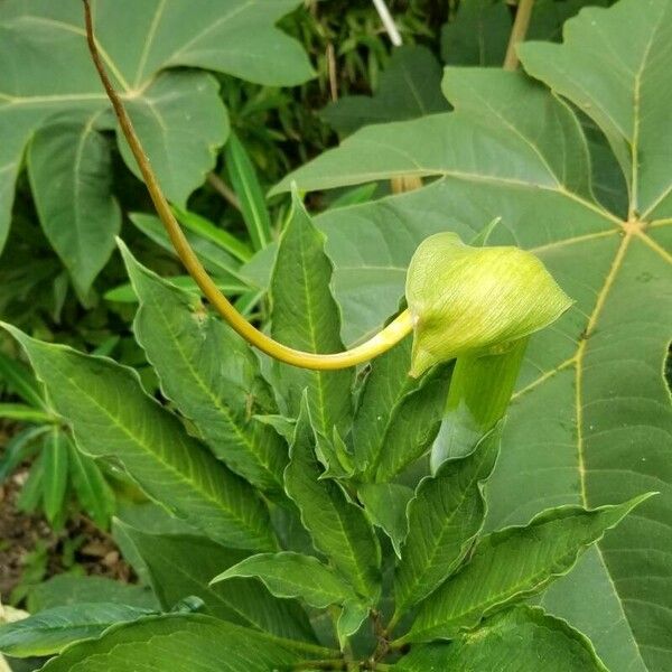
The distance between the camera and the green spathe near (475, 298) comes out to 48.3 centimeters.
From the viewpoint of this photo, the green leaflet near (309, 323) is 55.8 centimeters away.
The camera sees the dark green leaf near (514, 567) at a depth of 49.8 centimeters.
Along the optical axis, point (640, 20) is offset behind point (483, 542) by 21.9 centimeters.
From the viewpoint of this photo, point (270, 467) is 54.8 centimeters away.
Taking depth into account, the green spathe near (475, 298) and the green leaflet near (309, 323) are 9.6 centimeters apart.
